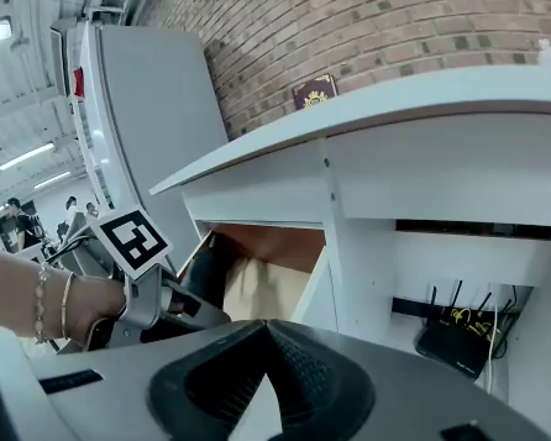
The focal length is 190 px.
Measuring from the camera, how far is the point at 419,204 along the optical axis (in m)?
0.13

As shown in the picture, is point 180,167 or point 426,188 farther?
point 180,167

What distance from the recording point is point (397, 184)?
134 millimetres

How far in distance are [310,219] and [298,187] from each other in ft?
0.11

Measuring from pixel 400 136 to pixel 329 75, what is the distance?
59.6 centimetres

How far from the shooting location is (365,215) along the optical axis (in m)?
0.16

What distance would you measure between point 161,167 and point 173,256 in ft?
1.18

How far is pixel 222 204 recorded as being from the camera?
0.920 ft

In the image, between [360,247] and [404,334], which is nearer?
[360,247]

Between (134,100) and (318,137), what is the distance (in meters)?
0.79

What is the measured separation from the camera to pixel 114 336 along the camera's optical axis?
0.11 meters

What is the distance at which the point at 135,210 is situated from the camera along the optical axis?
16.4 centimetres

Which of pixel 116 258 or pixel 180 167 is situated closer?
pixel 116 258

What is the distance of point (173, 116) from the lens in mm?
672

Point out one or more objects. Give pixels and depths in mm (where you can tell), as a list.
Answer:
- drawer (262,284): 350 mm
- black router (457,340)

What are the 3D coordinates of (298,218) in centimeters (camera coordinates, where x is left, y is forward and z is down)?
(-2.4, 19.7, -0.3)

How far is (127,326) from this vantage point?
11.8 cm

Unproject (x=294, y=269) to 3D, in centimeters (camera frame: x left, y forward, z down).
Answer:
(-3.5, 32.8, 8.9)
